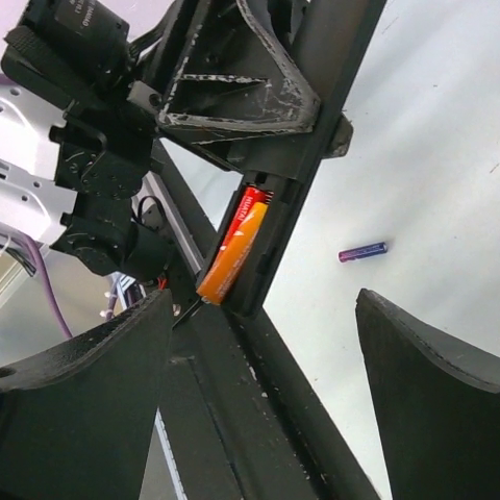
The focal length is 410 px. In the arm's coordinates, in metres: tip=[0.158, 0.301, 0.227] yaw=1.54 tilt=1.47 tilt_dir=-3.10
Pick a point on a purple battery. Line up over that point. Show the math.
Purple battery: pixel (377, 249)
Where the gripper would land: (263, 299)
Offset right in the image ~ -0.014 m, after correcting for the viewing angle (in raw pixels, the point is right of the landing spot)
Offset up in the image ~ 0.130 m
Image right, in the arm's axes = (cos(yaw), sin(yaw)) = (cos(1.54), sin(1.54)) = (0.031, 1.000)
Image up, in the arm's axes = (-sin(yaw), cos(yaw)) = (-1.000, 0.031)
Move = offset right * image right + offset up * image up = -0.014 * (0.031, 1.000) + 0.130 * (-1.000, 0.031) = (-0.130, -0.010) m
New position = tip + move = (0.158, 0.301) + (-0.130, -0.010) = (0.028, 0.291) m
Length of the move = sqrt((-0.130)**2 + (-0.010)**2) = 0.130 m
Lined up before the move (within 0.02 m)? 0.130 >= 0.02, so no
